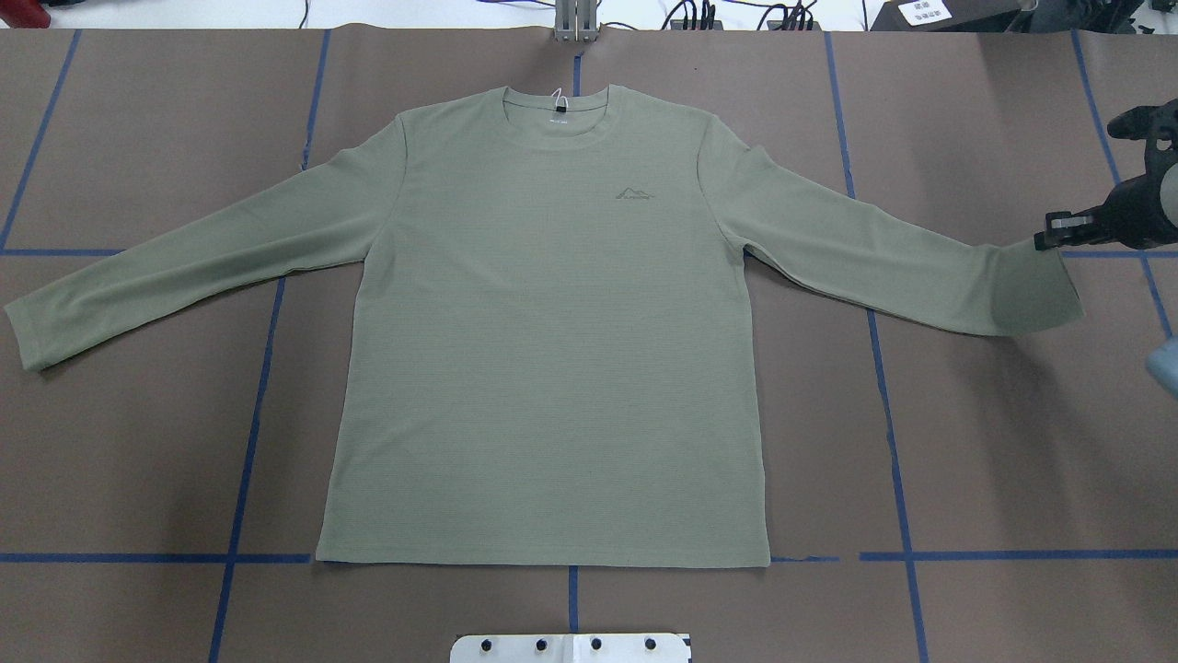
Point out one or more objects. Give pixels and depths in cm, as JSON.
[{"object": "green long-sleeve shirt", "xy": [548, 356], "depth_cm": 84.5}, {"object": "aluminium frame post", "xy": [575, 21], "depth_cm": 99.1}, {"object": "red bottle", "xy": [17, 14], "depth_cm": 111.8}]
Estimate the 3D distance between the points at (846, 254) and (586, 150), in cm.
39.7
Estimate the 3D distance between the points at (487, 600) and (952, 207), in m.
0.830
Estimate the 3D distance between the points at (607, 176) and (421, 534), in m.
0.545
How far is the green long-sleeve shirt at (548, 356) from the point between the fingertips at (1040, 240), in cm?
62.5
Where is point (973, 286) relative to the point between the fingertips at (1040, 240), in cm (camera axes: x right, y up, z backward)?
-2.7, -5.0, -9.3
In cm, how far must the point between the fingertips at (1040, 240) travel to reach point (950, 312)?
13.3
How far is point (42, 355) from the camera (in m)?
0.818
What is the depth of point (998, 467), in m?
0.798
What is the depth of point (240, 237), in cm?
89.4
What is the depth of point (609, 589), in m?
0.743
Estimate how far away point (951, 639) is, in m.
0.732
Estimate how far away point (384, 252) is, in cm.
87.9
